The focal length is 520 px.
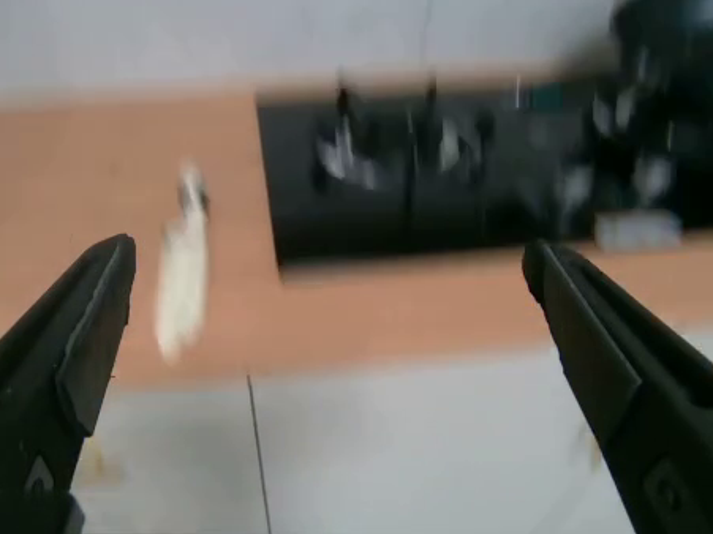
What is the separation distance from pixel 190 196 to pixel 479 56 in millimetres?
594

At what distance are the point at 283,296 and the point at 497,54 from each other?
0.656 m

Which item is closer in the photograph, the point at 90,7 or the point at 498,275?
the point at 498,275

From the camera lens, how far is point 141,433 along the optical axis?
1.520 feet

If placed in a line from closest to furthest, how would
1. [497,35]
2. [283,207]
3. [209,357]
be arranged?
[209,357] → [283,207] → [497,35]

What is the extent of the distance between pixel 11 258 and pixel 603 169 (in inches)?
26.59

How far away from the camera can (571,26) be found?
0.899 m

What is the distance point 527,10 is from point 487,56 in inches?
3.40

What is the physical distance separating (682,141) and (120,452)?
2.452ft

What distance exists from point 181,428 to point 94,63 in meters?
0.604

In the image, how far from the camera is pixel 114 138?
0.675 metres

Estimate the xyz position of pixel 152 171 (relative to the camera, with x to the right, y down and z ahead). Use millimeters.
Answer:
(-251, -118, 613)

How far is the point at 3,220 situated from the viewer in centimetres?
52.9

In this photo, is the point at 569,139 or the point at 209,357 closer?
the point at 209,357

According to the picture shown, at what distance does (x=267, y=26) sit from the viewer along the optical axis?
0.784 metres

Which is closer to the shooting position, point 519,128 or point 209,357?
point 209,357

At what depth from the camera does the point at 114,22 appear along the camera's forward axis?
28.76 inches

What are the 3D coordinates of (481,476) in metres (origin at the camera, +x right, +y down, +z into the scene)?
(0.158, 0.269, 0.688)

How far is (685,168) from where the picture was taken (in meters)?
0.673

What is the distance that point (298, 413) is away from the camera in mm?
490

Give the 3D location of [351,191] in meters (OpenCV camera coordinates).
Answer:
(-0.007, -0.086, 0.595)

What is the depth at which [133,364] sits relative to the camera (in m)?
0.399

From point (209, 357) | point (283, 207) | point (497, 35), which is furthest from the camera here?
point (497, 35)
